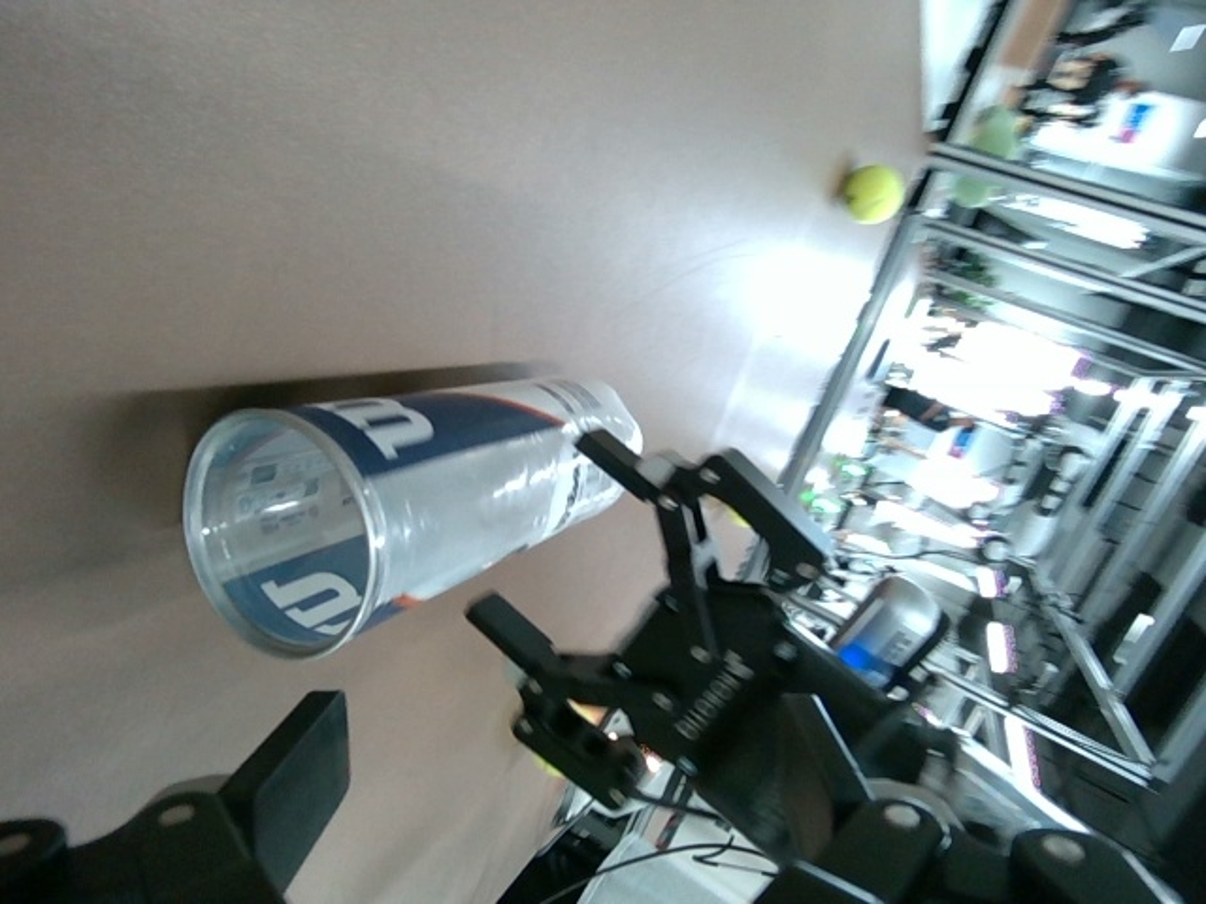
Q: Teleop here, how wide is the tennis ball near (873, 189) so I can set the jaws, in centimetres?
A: 7.1
